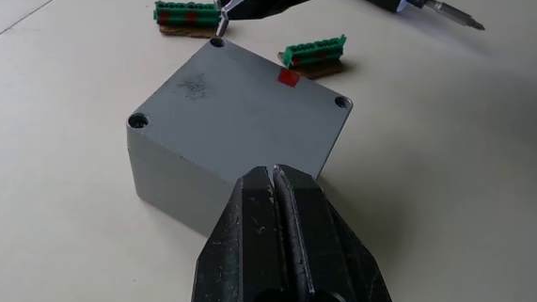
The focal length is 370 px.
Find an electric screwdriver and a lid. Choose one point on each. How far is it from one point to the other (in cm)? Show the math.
Electric screwdriver: pixel (437, 3), depth: about 31.9 cm
Lid: pixel (236, 101), depth: about 16.2 cm
Offset across the image: about 20.5 cm
Depth offset = 31.9 - 16.2 = 15.7 cm
Total distance = sqrt(offset across the image^2 + depth offset^2) = sqrt(20.5^2 + 15.7^2) = 25.8 cm
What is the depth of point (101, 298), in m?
0.16
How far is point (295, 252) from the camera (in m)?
0.07
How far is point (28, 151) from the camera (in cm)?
19.5
